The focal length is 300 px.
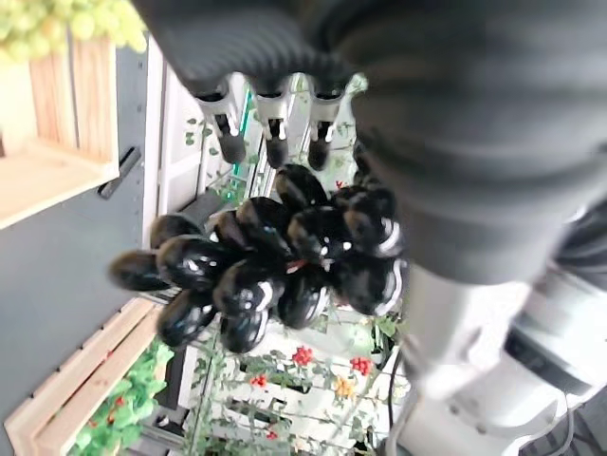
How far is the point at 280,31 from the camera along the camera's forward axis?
3.07 inches

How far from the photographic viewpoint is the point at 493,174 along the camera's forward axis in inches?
2.70

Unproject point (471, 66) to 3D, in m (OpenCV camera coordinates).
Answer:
(0.028, -0.031, 0.052)

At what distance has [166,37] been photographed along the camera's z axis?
82 millimetres

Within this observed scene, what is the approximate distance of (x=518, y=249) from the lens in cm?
8.5

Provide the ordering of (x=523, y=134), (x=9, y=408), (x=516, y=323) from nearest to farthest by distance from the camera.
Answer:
(x=523, y=134) < (x=516, y=323) < (x=9, y=408)

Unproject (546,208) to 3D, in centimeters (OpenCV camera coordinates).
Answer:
(5.8, -0.9, 7.3)

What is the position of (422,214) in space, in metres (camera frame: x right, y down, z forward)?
(0.031, -0.009, 0.082)

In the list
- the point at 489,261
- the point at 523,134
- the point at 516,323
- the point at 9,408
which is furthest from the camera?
the point at 9,408

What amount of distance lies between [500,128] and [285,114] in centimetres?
12.2

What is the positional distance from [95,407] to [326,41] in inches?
31.72

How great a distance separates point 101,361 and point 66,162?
1.620 feet

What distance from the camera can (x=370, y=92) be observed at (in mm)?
70

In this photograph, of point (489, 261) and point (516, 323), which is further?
point (516, 323)

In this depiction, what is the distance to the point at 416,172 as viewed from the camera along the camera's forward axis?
2.94 inches

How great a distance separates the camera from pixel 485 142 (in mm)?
65

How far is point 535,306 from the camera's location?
7.75 inches

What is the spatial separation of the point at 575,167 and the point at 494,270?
3.4 centimetres

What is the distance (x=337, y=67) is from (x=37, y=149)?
1.898ft

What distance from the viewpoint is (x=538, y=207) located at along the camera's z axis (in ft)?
0.23

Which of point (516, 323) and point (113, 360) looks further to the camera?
point (113, 360)

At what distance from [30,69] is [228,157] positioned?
50.7cm

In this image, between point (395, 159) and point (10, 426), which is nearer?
point (395, 159)
